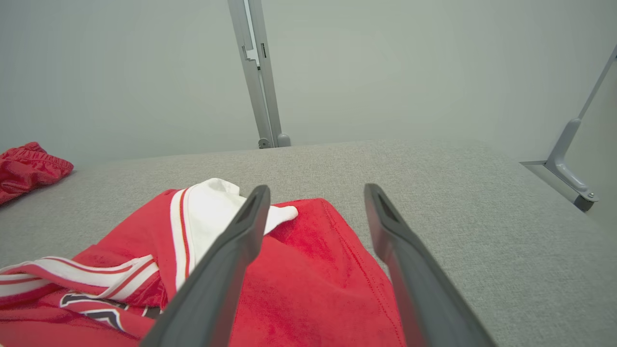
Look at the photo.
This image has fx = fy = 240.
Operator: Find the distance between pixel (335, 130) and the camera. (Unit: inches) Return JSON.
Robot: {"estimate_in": 29.9}
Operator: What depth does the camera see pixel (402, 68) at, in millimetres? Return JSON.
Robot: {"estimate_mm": 653}
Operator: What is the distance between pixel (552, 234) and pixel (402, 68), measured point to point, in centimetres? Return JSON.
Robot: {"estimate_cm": 54.5}
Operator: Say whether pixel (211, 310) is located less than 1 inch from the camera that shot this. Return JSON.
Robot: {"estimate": false}
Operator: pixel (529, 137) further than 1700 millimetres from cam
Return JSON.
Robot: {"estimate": false}
